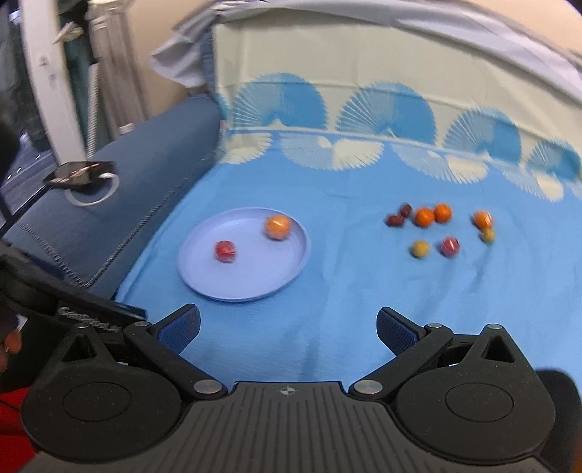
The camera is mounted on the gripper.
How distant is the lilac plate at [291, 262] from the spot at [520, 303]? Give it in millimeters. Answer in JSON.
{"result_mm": 370}
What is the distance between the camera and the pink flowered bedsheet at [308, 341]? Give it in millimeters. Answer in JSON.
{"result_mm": null}
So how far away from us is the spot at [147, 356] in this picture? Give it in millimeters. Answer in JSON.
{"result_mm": 66}
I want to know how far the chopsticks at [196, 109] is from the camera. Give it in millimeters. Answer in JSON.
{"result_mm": null}
